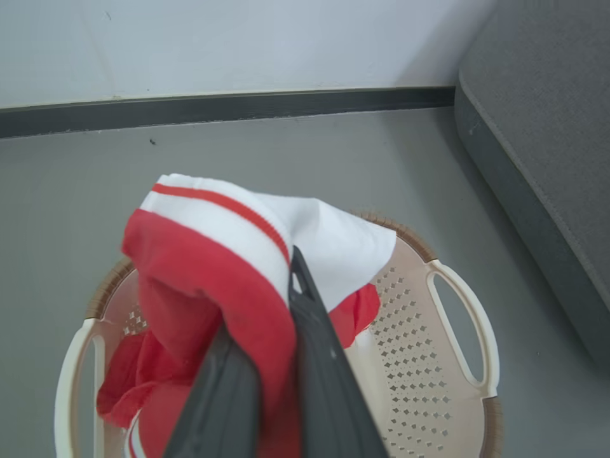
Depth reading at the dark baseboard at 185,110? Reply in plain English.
The distance from the camera to the dark baseboard at 185,110 is 46.6 cm.

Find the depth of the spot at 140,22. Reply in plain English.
From the look of it, the spot at 140,22 is 35.0 cm from the camera.

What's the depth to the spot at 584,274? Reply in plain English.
From the viewpoint of this photo, the spot at 584,274 is 37.4 cm away.

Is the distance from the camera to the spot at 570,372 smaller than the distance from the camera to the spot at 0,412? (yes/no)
No.

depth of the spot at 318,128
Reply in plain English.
The distance between the lens and the spot at 318,128 is 54.1 cm.

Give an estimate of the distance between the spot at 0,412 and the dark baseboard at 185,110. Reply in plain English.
The spot at 0,412 and the dark baseboard at 185,110 are 44.5 cm apart.

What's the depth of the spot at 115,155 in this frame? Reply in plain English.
From the look of it, the spot at 115,155 is 43.2 cm from the camera.

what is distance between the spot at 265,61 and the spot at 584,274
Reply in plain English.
As the crow flies, the spot at 265,61 to the spot at 584,274 is 49.2 cm.

